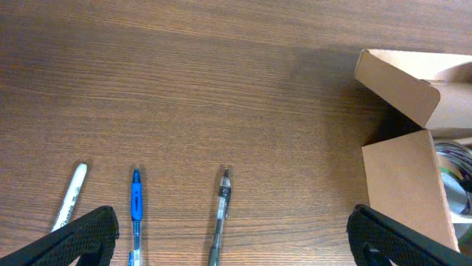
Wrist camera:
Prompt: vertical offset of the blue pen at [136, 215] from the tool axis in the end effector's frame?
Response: down by 4.8 inches

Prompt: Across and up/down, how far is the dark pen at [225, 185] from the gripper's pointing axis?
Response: left by 0.5 inches, then down by 4.3 inches

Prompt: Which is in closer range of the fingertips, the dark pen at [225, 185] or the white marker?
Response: dark pen

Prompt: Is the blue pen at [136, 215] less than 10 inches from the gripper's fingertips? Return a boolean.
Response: true

